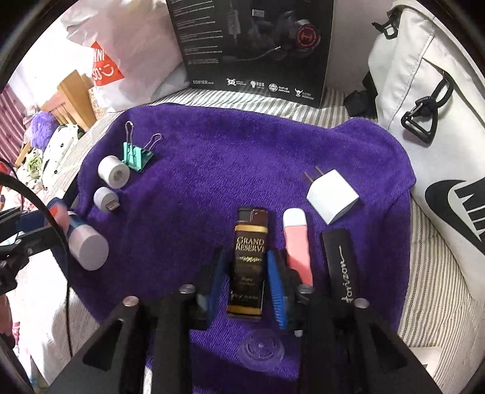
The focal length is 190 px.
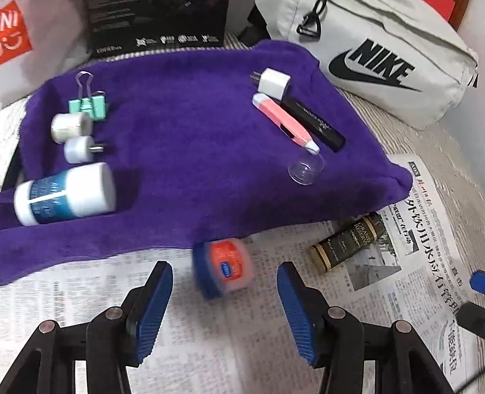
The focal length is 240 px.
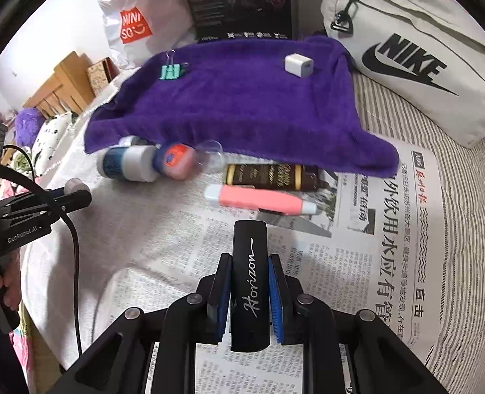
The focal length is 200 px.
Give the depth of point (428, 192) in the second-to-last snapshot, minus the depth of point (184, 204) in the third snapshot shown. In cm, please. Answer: 4.8 centimetres
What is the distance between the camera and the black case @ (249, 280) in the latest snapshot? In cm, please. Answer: About 10.0 centimetres
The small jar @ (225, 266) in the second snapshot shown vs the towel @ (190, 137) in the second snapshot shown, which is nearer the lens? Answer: The small jar
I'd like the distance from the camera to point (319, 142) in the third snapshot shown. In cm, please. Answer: About 14.6 centimetres
